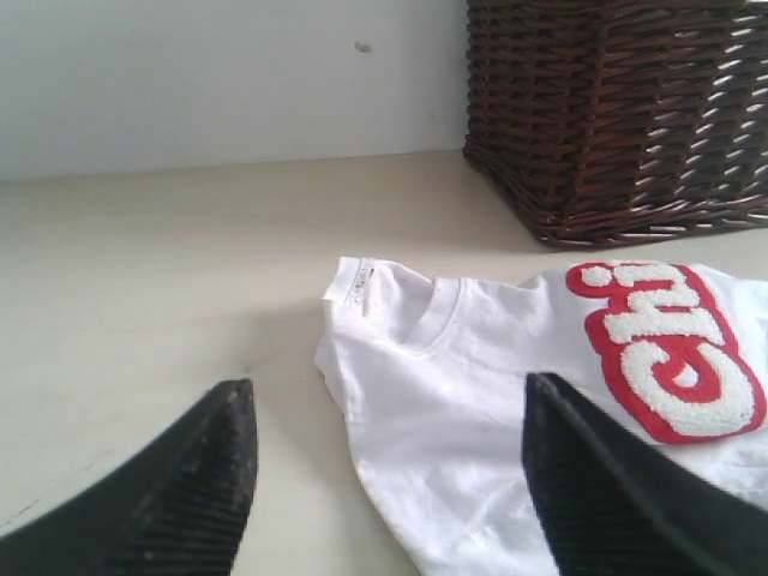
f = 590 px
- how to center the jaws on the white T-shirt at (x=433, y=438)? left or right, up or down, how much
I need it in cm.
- 2.7 cm right and 13.5 cm down
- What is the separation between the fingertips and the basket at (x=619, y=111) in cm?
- roughly 40.6 cm
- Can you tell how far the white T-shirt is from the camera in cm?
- roughly 32.8 cm
